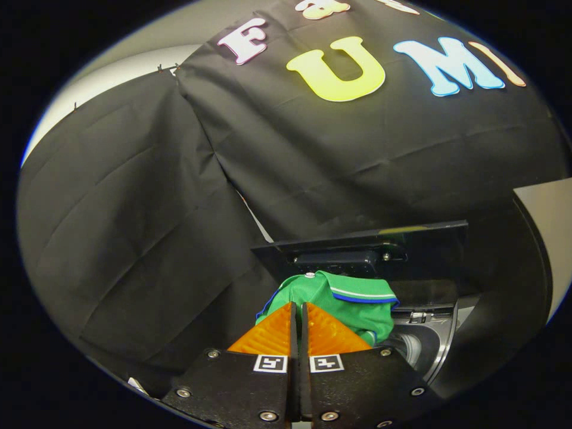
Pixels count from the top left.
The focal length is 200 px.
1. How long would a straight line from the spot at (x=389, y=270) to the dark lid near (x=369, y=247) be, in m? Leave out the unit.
0.058
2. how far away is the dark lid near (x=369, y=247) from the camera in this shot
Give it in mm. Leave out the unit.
235
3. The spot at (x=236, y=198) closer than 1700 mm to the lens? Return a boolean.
True
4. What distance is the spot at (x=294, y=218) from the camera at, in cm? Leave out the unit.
79.7
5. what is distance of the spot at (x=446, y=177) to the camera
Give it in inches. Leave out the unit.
19.5
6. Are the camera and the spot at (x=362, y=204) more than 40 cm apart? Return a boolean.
True
